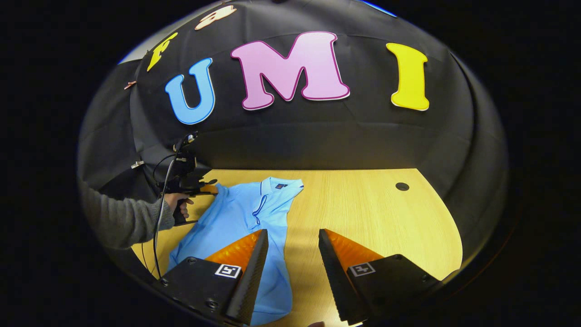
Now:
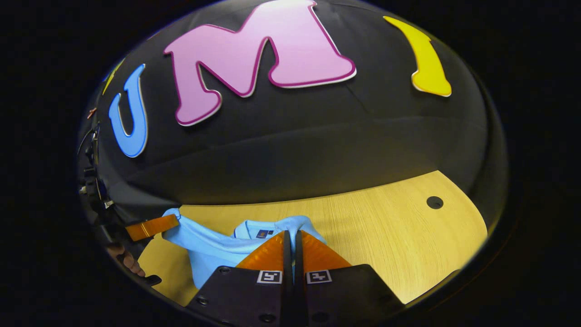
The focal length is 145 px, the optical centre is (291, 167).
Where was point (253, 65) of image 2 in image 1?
[294, 83]
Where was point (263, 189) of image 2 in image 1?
[285, 157]
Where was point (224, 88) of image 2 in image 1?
[275, 94]
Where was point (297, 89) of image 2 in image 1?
[315, 101]
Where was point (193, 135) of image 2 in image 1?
[249, 115]
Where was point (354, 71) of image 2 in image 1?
[348, 93]
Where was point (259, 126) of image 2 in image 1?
[292, 117]
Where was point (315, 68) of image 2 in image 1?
[327, 90]
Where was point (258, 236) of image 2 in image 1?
[276, 187]
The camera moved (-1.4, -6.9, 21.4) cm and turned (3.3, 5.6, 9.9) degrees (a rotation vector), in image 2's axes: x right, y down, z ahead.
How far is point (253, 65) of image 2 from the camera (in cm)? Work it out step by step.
Same point in image 1: (294, 83)
Lens distortion: too large to triangulate
Depth ~ 17.9 cm
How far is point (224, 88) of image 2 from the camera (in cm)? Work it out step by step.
Same point in image 1: (275, 94)
Lens distortion: too large to triangulate
Depth ~ 20.2 cm
